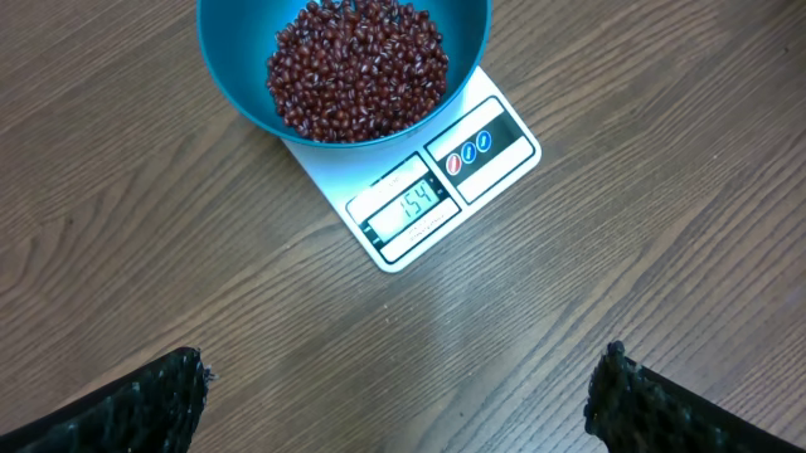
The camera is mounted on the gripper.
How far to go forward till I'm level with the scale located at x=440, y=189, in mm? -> About 214 millimeters.
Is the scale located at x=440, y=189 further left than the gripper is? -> nope
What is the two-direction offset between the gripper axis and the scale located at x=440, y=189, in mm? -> The gripper should go 27 millimeters right and 36 millimeters down.
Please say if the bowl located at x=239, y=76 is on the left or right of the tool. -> Hmm, left.
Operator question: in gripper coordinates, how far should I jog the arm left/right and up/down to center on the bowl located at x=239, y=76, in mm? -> In the gripper frame, pointing the fingers straight at the bowl located at x=239, y=76 calls for a shift of 103 millimeters left and 45 millimeters up.
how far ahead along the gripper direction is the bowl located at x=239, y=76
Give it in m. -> Around 0.200 meters to go.
